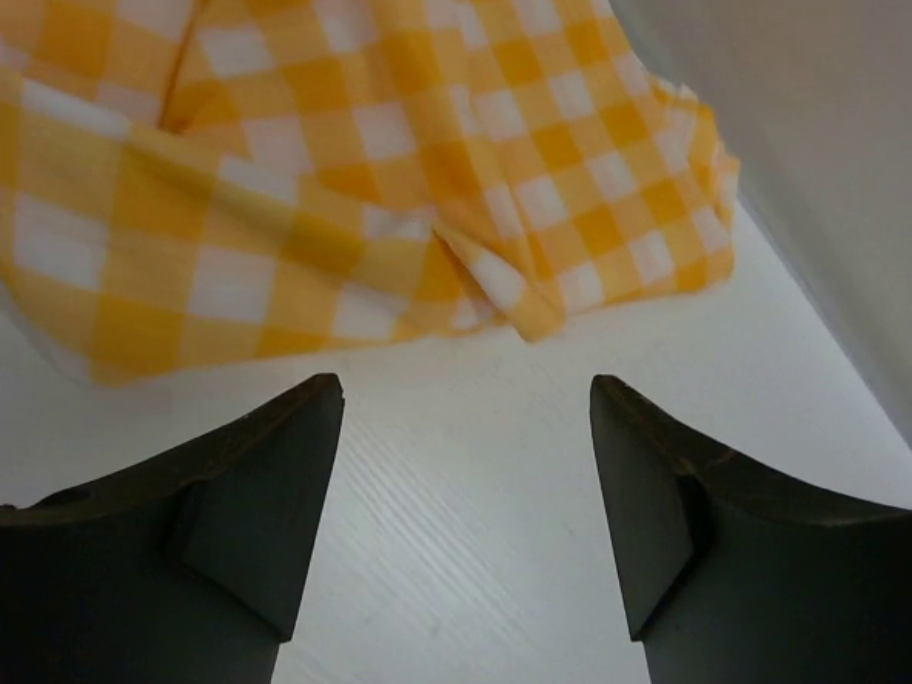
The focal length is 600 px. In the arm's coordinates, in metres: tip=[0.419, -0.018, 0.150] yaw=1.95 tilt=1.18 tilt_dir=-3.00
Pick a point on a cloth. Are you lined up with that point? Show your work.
Cloth: pixel (274, 148)
Where the gripper would land, going straight down: (331, 421)
Gap right in the image ≈ -0.033 m
Gap up in the image ≈ 0.122 m
Image right, in the arm's axes = (cos(yaw), sin(yaw)) = (cos(1.95), sin(1.95)) = (-0.370, 0.929)
Image up, in the arm's axes = (-sin(yaw), cos(yaw)) = (-0.929, -0.370)
Move = gap right × image right + gap up × image up = -0.033 × (-0.370, 0.929) + 0.122 × (-0.929, -0.370) = (-0.101, -0.076) m
Goal = tip + move = (0.419, -0.018) + (-0.101, -0.076) = (0.318, -0.094) m
Distance to move = √((-0.101)² + (-0.076)²) = 0.126 m
Lined up (within 0.02 m)? 0.126 ≥ 0.02, so no
